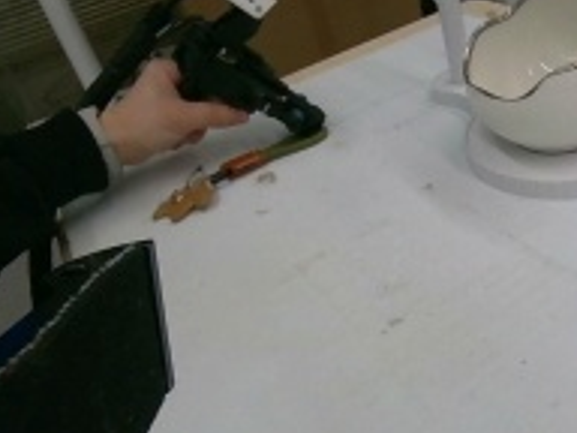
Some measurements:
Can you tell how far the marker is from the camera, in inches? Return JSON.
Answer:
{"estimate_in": null}
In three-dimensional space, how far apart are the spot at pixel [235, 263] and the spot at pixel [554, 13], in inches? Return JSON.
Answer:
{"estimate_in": 12.0}
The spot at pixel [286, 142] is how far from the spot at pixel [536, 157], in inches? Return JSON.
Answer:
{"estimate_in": 9.5}
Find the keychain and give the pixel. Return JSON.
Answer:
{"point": [220, 178]}
